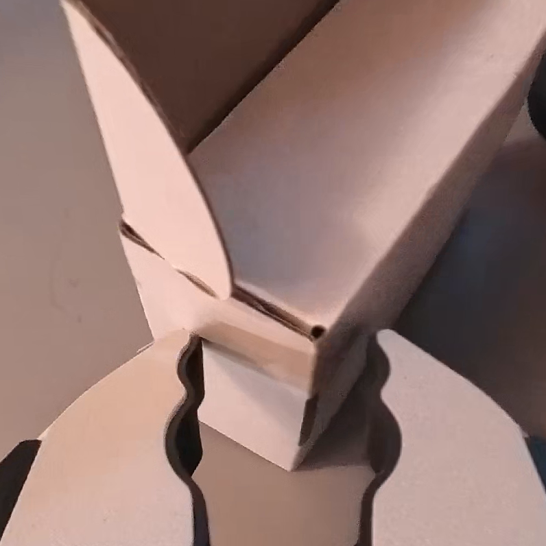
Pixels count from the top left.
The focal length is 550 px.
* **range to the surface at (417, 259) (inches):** 6.8
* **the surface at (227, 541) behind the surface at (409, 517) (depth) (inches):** 4.3
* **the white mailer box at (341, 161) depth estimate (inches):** 5.4
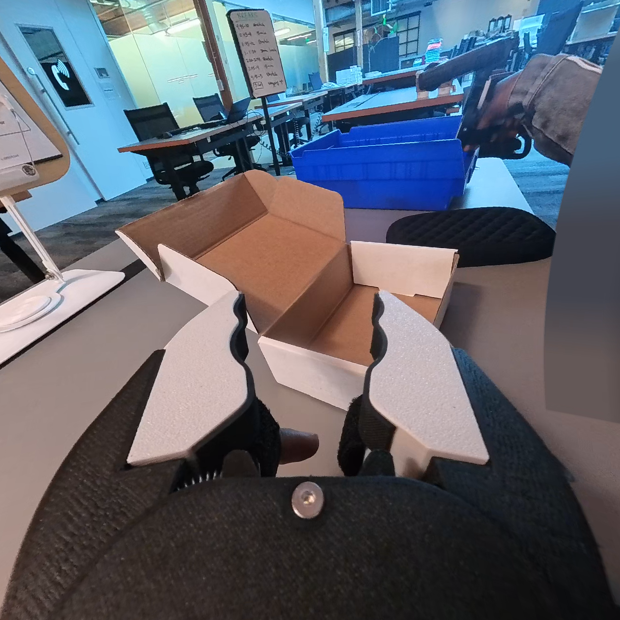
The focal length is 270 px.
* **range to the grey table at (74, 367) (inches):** 11.2
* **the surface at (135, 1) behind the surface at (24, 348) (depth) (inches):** 143.9
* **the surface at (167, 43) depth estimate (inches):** 167.4
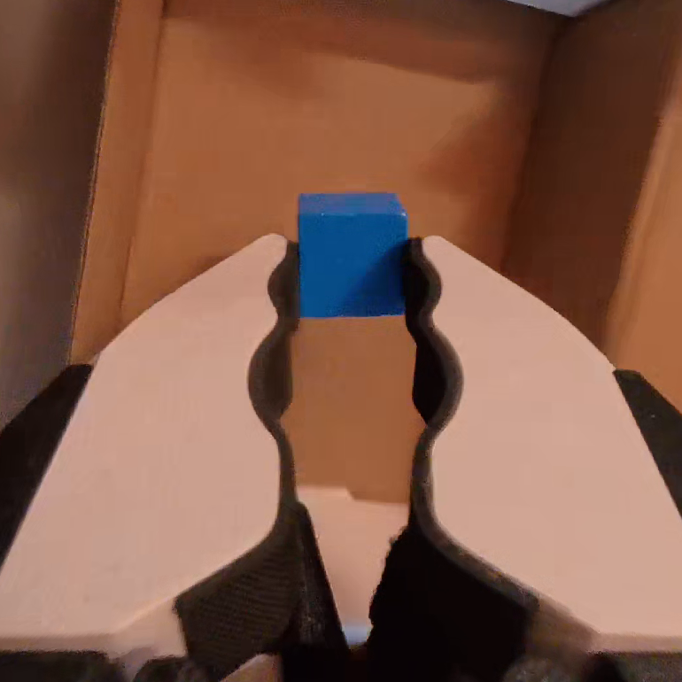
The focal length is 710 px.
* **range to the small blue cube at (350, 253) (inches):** 5.1
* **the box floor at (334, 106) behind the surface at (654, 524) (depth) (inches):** 4.1
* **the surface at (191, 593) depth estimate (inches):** 2.7
